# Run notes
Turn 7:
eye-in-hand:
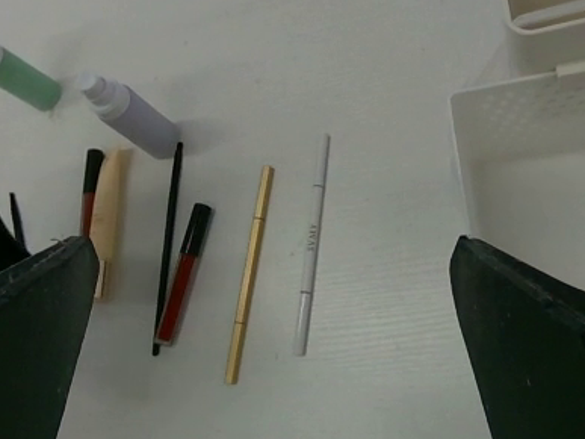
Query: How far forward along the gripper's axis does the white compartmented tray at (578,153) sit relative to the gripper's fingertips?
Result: 16.0 centimetres
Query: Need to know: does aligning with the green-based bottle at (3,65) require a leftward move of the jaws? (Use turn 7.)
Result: yes
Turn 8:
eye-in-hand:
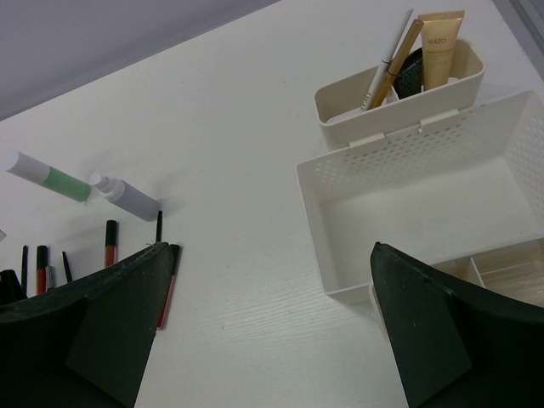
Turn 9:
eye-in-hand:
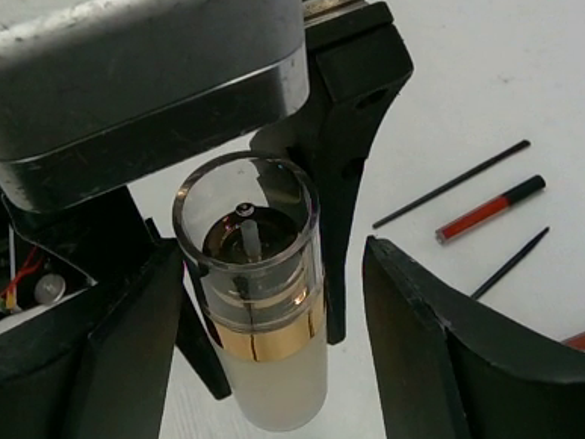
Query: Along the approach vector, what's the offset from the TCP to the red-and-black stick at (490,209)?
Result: 21.9 centimetres
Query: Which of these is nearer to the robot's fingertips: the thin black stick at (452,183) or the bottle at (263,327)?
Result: the bottle
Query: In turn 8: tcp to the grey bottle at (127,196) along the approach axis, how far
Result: 19.0 centimetres
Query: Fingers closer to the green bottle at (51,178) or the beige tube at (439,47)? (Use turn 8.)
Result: the beige tube
